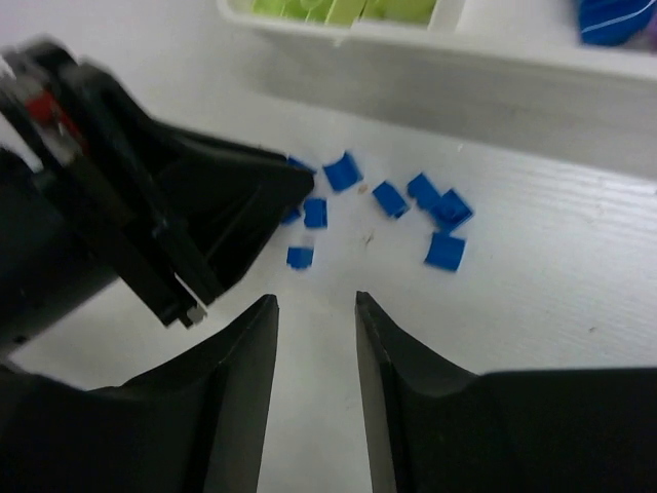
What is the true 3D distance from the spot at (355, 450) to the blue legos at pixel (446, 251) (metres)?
0.115 m
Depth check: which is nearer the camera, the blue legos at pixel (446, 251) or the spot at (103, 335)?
the blue legos at pixel (446, 251)
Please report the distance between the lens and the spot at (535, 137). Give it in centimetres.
18.3 cm
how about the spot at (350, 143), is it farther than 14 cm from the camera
yes
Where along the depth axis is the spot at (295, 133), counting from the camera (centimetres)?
23.2 cm
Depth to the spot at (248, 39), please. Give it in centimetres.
24.5 cm
